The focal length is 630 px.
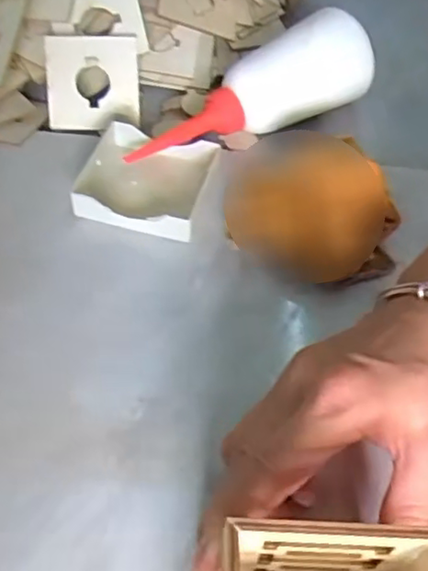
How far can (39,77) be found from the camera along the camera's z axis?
17.41 inches

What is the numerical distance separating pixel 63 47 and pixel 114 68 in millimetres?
37

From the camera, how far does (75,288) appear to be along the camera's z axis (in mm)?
355

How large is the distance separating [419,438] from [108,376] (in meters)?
0.151

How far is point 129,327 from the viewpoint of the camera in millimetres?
339

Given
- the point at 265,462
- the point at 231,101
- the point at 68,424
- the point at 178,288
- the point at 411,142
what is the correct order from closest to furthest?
the point at 265,462, the point at 68,424, the point at 178,288, the point at 231,101, the point at 411,142

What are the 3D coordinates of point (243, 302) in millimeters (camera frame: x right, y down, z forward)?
(16, 9, 348)

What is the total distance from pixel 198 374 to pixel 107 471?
64 millimetres

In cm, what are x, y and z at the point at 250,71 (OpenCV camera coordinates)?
(2.4, -14.1, 41.0)

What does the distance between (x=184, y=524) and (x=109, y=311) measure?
11.8 cm

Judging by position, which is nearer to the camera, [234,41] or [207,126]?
[207,126]

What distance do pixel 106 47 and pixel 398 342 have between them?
296 millimetres

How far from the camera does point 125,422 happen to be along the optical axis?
30.6cm

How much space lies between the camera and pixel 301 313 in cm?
34.7

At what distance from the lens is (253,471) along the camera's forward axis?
239 millimetres

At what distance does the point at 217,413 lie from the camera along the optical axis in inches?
12.18

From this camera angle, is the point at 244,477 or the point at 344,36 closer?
the point at 244,477

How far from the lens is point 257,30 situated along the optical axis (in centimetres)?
49.6

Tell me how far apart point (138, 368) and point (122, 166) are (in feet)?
0.471

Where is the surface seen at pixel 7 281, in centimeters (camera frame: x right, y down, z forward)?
(-11.5, -0.2, 35.4)

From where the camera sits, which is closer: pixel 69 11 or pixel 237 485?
pixel 237 485

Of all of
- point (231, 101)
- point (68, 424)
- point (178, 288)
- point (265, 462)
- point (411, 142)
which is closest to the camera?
point (265, 462)

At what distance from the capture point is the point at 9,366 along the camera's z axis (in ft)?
1.053
